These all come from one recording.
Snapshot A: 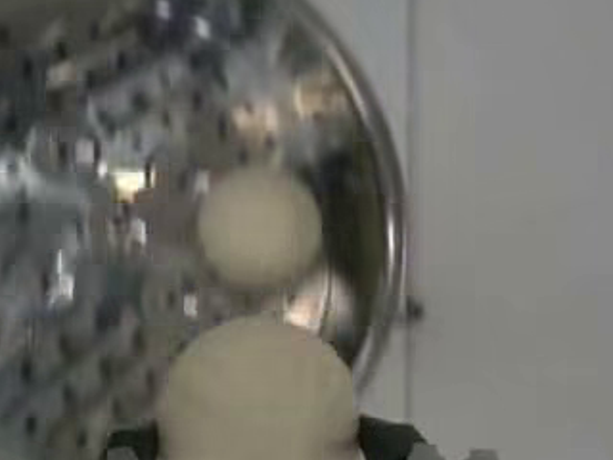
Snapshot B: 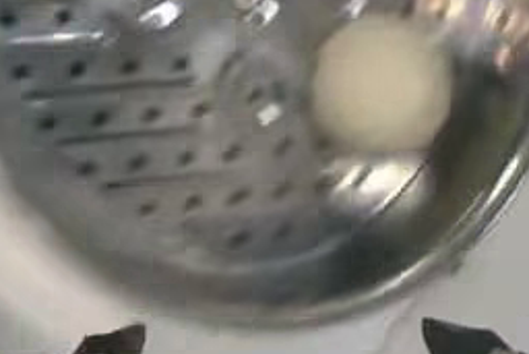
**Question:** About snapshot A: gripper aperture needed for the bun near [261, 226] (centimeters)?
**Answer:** To fit around the bun near [261, 226], the fingers should spread 7.0 centimetres.

